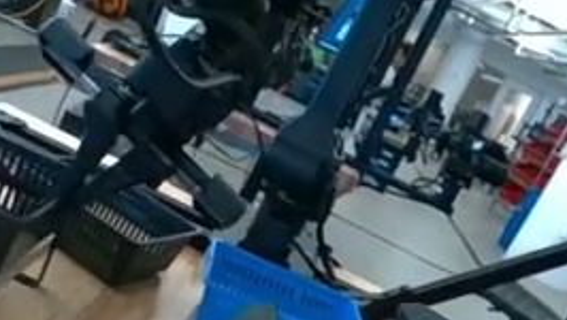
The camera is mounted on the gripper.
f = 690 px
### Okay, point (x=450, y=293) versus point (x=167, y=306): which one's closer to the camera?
point (x=167, y=306)

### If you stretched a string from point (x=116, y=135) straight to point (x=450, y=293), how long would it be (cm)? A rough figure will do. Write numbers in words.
forty-eight centimetres

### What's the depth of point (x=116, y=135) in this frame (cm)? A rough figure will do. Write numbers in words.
forty-seven centimetres

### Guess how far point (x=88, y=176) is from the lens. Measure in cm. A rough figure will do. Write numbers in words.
fifty centimetres

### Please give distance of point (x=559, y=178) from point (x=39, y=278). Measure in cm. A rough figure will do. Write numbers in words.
three hundred sixty-six centimetres

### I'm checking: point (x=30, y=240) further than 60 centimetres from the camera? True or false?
false

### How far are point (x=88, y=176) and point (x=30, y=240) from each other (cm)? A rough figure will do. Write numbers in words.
six centimetres

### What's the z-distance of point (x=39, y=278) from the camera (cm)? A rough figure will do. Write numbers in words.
fifty-six centimetres

